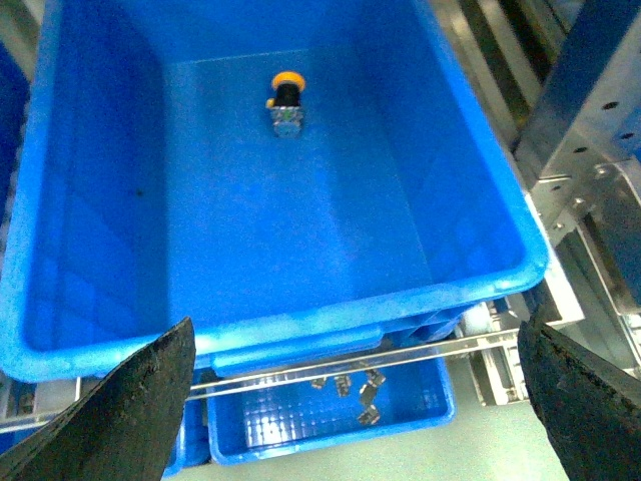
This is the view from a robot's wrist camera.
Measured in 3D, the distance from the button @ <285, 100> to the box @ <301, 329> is 33.9 cm.
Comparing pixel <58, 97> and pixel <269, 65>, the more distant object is pixel <269, 65>.
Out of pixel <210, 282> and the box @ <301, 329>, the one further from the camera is pixel <210, 282>.
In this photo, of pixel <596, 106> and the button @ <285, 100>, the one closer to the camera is pixel <596, 106>.
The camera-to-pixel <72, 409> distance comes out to 7.0 cm.
